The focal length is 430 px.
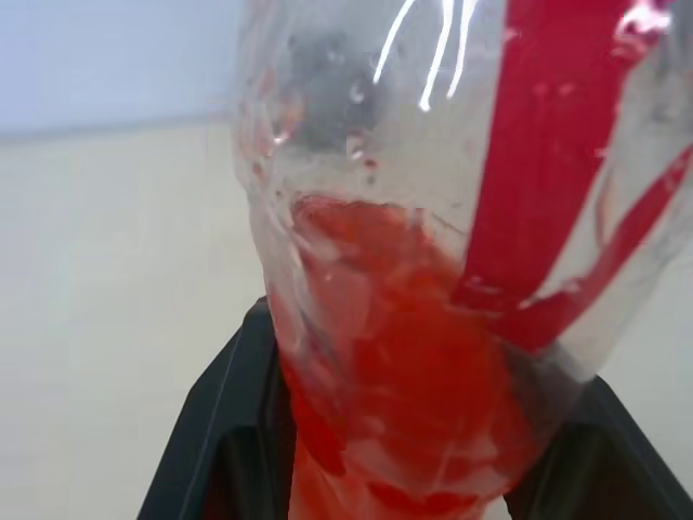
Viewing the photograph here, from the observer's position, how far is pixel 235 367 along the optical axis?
0.067 meters

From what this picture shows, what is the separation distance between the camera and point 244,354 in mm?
69

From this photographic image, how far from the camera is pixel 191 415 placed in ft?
0.200

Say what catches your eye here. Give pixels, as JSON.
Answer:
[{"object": "red drink", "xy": [401, 359]}]

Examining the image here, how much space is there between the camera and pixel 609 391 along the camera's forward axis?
7.3cm

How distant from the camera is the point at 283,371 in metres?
0.069

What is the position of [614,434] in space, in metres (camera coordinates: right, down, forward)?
(0.041, 0.027, 0.065)

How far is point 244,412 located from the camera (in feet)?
0.200

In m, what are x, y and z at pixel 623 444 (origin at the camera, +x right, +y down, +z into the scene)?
(0.042, 0.028, 0.064)

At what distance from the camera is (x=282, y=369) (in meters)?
0.069

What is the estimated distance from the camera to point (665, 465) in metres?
0.063
